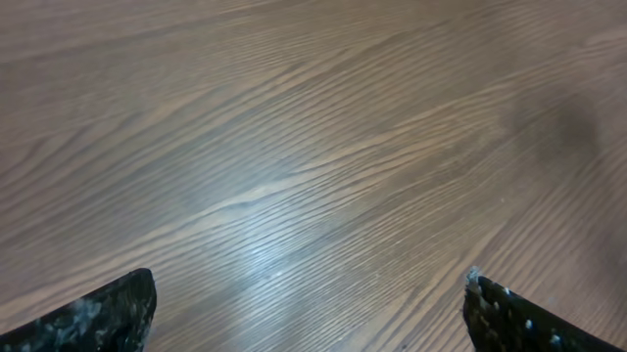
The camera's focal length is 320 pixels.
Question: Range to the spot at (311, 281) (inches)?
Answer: 11.7

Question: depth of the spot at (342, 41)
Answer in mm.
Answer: 412

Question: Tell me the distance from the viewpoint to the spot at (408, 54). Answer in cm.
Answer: 43.5

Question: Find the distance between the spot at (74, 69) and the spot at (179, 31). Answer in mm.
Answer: 112

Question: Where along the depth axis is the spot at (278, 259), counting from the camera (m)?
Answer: 0.298

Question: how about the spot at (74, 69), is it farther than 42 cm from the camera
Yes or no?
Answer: no

